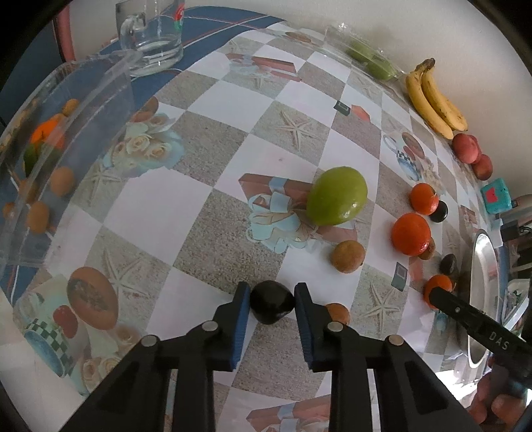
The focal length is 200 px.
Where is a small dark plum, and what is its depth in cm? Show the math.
Pixel: (272, 300)
Edges: (257, 283), (282, 318)
Size in the image = √((282 - 257)² + (318 - 283)²) = 43 px
Actual size ≈ 2.6 cm
Distance = focal length · actual size / size in the image = 200 · 2.6 / 43 = 12.1 cm
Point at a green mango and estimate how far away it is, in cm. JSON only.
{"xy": [336, 196], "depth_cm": 12.9}
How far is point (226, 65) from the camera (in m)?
0.182
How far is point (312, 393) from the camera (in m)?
0.121
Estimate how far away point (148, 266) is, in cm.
11.8
